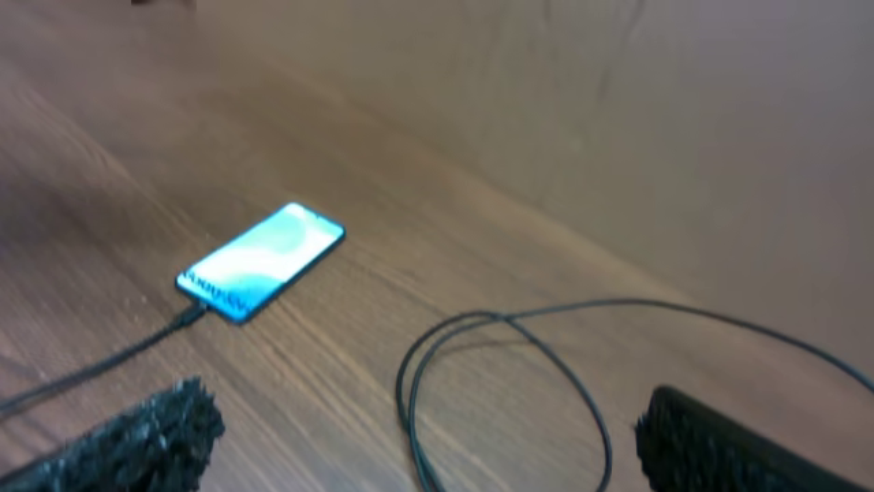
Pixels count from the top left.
Which way must you shift to be aligned with the phone: left or right? Answer: left
What advance is still needed to bring the fingertips level with the phone, in inches? Answer: 10.5 inches
